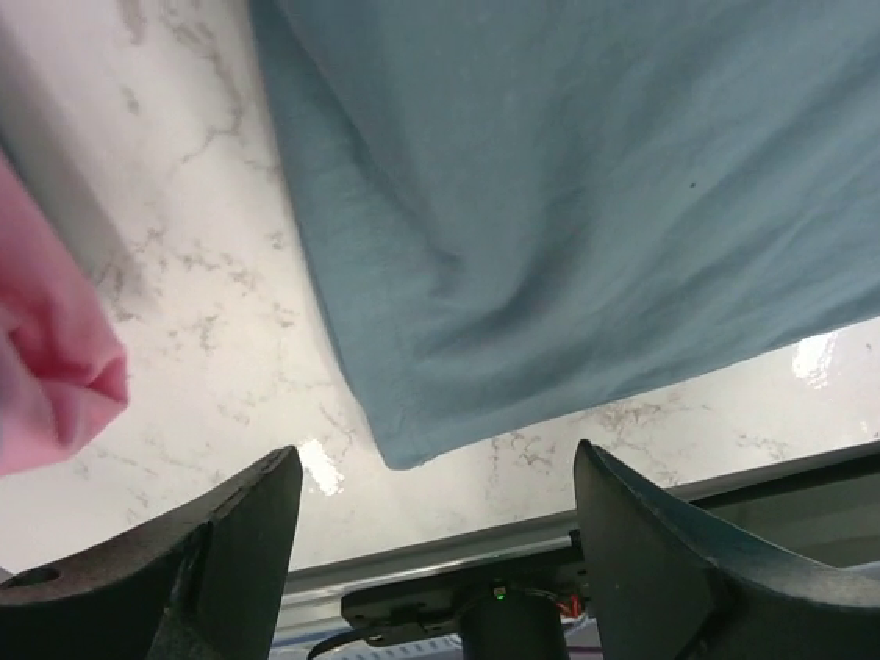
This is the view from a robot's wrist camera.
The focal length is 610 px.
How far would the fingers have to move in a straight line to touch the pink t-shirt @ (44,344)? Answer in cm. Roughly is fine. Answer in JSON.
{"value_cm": 11}
